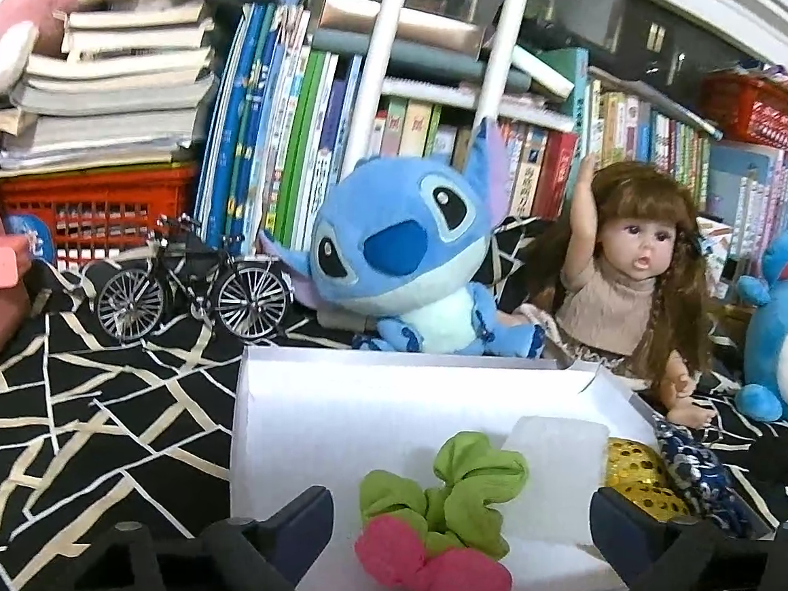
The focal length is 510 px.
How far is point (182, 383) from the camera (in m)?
0.335
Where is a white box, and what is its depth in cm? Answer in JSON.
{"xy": [323, 417], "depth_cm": 33.5}
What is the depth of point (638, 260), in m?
0.431
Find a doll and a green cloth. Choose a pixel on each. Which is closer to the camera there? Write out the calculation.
Doll: pixel (621, 267), depth: about 44.4 cm
Green cloth: pixel (454, 515), depth: about 22.4 cm
Comparison: 22.4 < 44.4
Closer: green cloth
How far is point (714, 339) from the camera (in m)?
0.574
